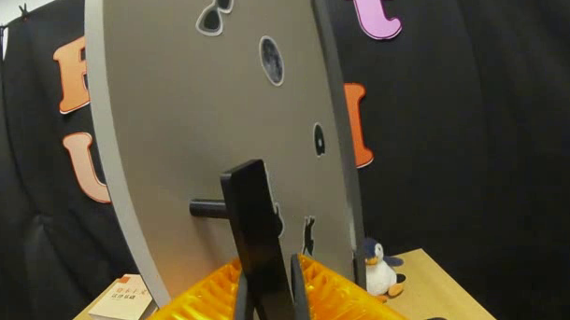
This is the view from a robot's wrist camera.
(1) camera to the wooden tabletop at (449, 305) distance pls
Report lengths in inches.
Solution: 23.9 inches
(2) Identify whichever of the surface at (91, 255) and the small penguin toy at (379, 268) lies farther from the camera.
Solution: the surface at (91, 255)
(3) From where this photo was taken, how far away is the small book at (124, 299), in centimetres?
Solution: 65.9 centimetres
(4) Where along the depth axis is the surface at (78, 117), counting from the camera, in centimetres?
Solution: 89.7 centimetres
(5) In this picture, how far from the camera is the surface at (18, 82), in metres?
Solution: 0.863 metres
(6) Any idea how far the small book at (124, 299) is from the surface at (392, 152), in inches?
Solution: 37.4 inches
